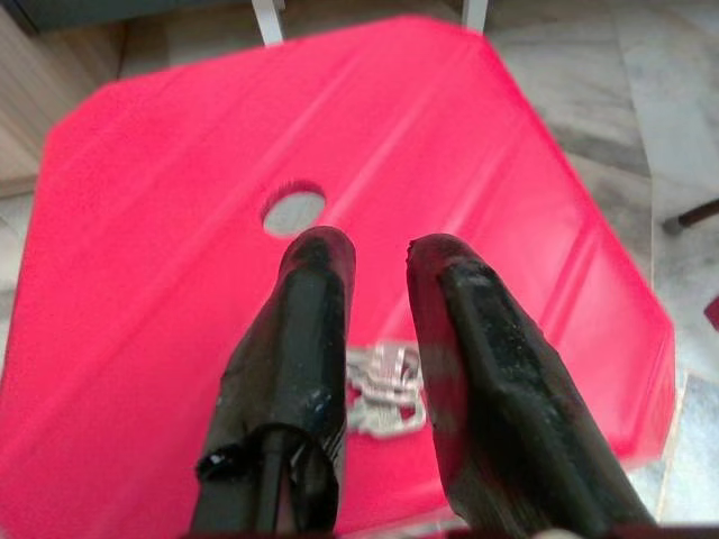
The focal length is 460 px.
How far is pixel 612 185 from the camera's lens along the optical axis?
2.467ft

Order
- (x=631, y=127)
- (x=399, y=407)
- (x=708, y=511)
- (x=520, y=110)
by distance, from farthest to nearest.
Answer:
(x=631, y=127) > (x=708, y=511) > (x=520, y=110) > (x=399, y=407)

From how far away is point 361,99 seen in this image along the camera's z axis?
0.243 m

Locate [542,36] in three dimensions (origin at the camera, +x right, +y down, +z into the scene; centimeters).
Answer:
(39.1, -48.7, 95.3)

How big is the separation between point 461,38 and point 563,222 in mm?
140

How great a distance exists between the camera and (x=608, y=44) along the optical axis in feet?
3.020

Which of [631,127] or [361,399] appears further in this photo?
[631,127]

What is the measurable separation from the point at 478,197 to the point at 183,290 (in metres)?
0.136

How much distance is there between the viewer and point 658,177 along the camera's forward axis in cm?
75.1

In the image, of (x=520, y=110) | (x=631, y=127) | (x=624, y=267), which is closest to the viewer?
(x=624, y=267)

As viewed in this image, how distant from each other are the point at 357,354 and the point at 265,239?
0.071 metres

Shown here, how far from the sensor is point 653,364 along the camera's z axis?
0.161 metres

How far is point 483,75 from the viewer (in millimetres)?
249

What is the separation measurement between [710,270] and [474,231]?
25.88 inches

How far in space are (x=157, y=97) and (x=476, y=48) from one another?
0.188 m

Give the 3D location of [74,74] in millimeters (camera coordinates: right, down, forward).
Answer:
(-531, -360, 846)

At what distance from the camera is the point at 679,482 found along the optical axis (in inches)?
20.89

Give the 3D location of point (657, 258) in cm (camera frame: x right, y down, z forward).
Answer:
(45.1, -1.1, 67.6)

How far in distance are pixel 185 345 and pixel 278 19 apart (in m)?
0.846

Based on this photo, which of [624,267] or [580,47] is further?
[580,47]

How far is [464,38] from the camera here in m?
0.268

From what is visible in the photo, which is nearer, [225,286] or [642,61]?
[225,286]

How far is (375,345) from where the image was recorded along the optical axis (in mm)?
165
